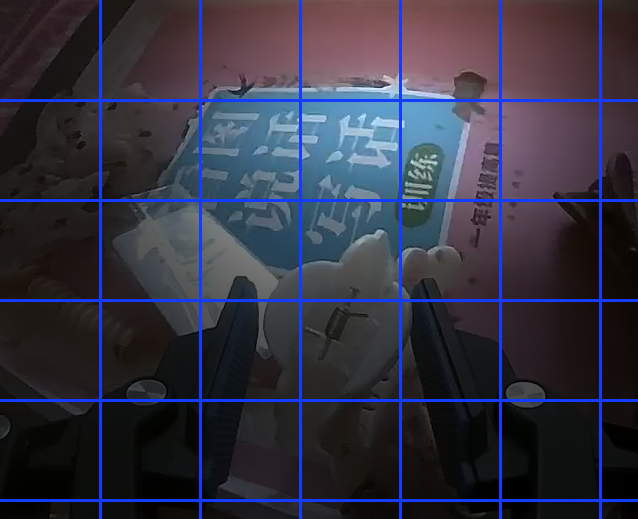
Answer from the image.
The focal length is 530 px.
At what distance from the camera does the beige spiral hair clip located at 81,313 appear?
18.4cm
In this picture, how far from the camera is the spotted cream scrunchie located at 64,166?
20.5cm
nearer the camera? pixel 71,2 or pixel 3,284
pixel 3,284
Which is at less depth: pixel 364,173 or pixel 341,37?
pixel 364,173
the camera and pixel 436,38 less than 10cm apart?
nope
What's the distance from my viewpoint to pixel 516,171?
17.1cm
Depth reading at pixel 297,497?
15.0cm
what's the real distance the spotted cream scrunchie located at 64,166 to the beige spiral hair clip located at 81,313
6.7cm
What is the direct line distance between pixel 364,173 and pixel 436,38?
7.7cm
